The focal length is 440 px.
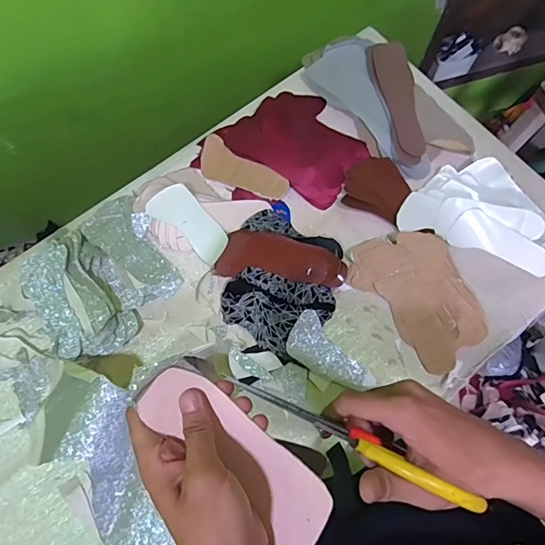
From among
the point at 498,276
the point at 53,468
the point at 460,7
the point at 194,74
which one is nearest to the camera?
the point at 53,468

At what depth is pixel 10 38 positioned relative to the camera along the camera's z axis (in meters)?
0.872

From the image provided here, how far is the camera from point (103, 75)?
0.989 m

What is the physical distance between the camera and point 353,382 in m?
0.666

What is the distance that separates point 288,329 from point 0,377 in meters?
0.434

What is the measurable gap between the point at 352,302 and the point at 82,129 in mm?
833

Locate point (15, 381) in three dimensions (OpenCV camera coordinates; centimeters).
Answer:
(-38.1, 16.2, 65.0)

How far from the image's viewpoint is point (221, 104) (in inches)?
43.78

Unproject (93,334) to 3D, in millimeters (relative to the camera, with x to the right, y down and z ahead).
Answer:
(-266, 92, 654)

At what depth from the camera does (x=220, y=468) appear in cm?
28.2

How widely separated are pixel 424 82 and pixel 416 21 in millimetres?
461

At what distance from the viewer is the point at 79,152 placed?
1187mm

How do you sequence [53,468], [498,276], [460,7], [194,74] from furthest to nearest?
[460,7]
[194,74]
[498,276]
[53,468]

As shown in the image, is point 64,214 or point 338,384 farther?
point 64,214

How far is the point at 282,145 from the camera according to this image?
29.80 inches

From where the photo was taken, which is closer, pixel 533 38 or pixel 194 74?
pixel 194 74

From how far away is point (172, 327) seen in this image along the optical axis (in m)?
0.690

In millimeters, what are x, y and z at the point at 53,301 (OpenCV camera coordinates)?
(-335, 44, 672)

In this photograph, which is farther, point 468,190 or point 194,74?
point 194,74

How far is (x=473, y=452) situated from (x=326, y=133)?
1.973ft

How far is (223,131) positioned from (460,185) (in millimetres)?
419

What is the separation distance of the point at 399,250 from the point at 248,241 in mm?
240

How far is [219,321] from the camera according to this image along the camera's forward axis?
0.690 metres
